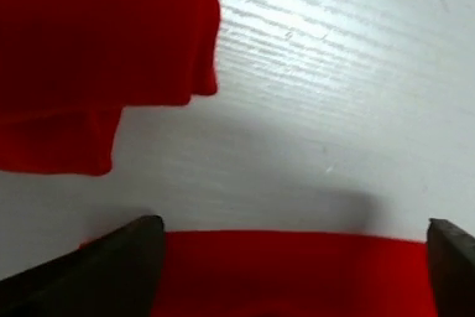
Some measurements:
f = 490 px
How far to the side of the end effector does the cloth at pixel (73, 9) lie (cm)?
left 3.2 centimetres
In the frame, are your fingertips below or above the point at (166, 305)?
above
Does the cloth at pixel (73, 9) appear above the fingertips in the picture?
yes
